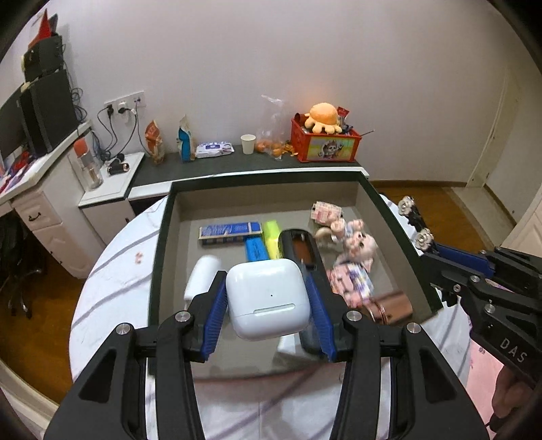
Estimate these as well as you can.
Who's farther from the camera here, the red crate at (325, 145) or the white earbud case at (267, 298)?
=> The red crate is farther.
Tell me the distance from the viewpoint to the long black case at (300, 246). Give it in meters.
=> 0.229 m from the camera.
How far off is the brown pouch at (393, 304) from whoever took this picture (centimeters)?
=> It's 16.3 cm away.
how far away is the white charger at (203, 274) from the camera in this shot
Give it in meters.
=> It's 0.174 m away.
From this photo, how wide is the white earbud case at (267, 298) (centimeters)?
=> 4.0 cm, roughly.
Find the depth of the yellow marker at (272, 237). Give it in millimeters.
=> That's 247 mm.
